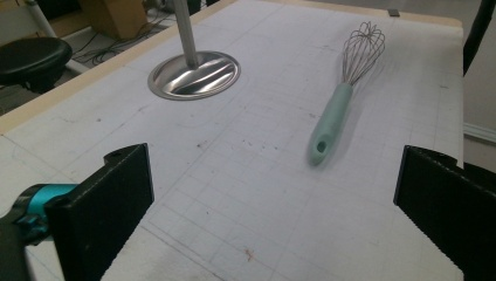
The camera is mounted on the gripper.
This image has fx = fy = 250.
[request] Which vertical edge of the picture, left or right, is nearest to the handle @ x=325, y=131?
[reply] Right.
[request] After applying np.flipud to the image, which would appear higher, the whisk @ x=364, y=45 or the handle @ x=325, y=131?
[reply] The handle.
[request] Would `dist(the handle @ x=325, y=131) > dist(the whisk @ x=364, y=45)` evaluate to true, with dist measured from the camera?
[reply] No.
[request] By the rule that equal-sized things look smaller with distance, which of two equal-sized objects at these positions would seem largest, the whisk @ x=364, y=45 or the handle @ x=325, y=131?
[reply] The handle.
